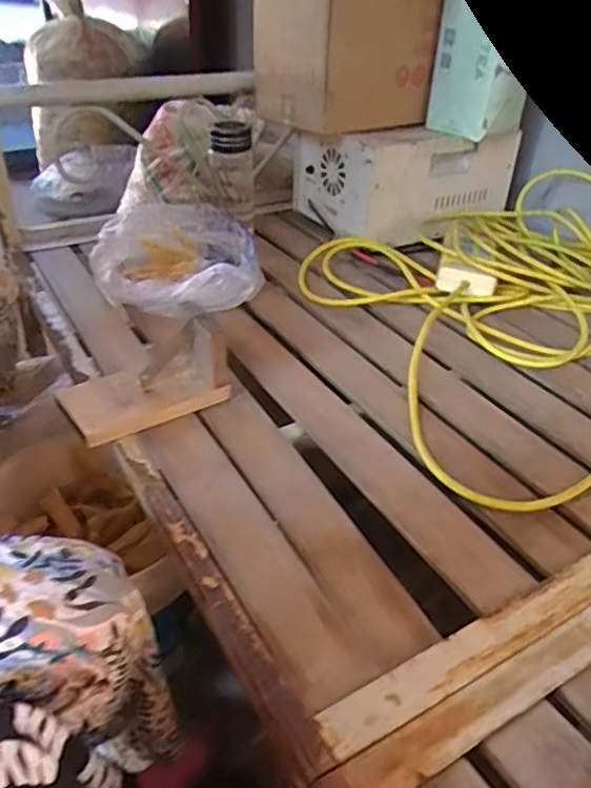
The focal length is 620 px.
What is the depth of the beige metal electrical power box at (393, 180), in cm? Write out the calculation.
Endpoints: (293, 184), (511, 184)
Actual size: about 37.8 cm
Apparent size = 511 - 293 = 218 px
Distance from the camera = focal length * actual size / apparent size = 620 * 37.8 / 218 = 107.5 cm
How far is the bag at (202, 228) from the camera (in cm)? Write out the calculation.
Endpoints: (89, 261), (259, 261)
Actual size: about 24.7 cm
Apparent size = 259 - 89 = 170 px
Distance from the camera = focal length * actual size / apparent size = 620 * 24.7 / 170 = 90.1 cm
